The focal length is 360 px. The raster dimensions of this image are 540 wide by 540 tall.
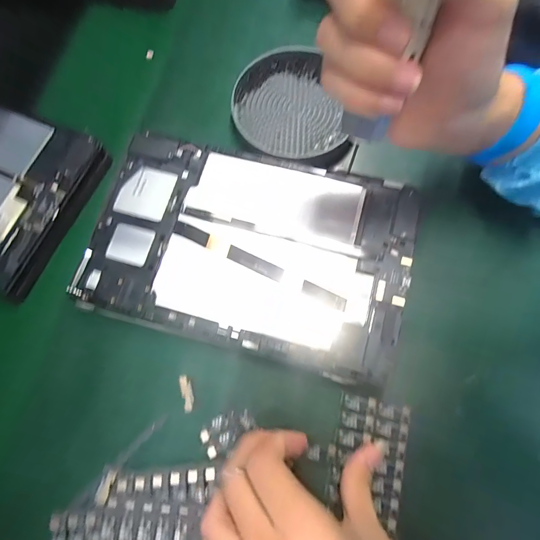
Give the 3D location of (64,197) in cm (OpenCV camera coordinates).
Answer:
(-17.3, -6.1, 30.8)

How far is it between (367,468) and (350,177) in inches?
8.38

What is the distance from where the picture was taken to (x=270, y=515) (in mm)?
190

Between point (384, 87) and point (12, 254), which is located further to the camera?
point (12, 254)

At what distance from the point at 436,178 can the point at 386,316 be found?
0.134 meters

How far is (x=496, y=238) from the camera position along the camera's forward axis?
12.14 inches

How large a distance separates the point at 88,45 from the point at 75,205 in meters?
0.244

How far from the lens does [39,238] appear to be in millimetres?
299

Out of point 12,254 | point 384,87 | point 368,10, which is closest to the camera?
point 368,10

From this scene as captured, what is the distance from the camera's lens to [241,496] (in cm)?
20.5

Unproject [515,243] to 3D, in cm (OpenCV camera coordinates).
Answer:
(20.3, -2.2, 30.2)

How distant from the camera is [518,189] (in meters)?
0.260

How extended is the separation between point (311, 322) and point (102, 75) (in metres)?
0.411

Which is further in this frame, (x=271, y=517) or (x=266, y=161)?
(x=266, y=161)

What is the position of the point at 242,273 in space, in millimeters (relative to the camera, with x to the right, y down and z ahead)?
(-21, 3, 278)

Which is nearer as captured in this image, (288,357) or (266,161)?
(288,357)

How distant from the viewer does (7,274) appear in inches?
11.49

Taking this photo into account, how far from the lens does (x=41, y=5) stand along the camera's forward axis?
0.414m

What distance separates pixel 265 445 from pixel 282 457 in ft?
0.040

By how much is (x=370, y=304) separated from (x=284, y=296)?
62mm

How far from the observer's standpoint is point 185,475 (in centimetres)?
25.5

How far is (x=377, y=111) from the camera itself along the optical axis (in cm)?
18.6

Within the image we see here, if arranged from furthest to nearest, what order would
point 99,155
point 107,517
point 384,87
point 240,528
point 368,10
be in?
point 99,155, point 107,517, point 240,528, point 384,87, point 368,10
